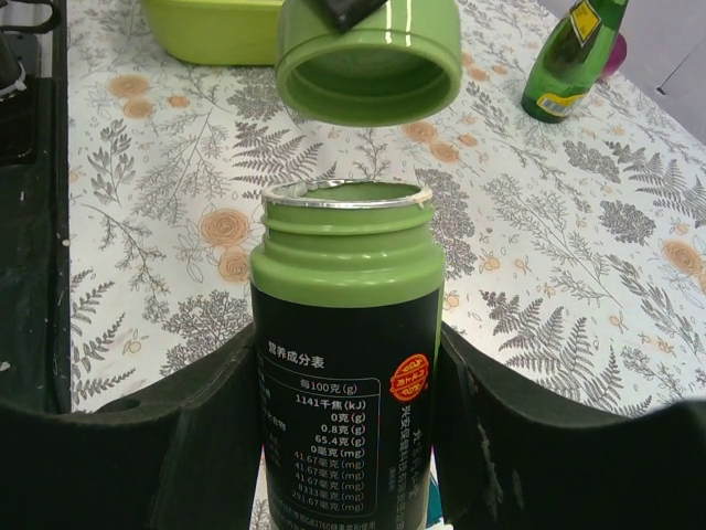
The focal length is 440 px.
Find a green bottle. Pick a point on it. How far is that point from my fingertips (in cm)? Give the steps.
Where the fingertips would meet: at (349, 325), depth: about 14.9 cm
Green bottle: at (575, 54), depth: about 44.3 cm
Forward = object depth - fingertip depth = 44.3 - 14.9 = 29.4 cm
Right of the fingertips: about 23.0 cm
Down from the fingertips: about -24.1 cm
Total distance = sqrt(forward^2 + right^2 + down^2) = sqrt(29.4^2 + 23.0^2 + (-24.1)^2) = 44.4 cm
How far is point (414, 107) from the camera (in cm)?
13.3
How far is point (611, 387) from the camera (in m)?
0.32
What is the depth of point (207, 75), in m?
0.47
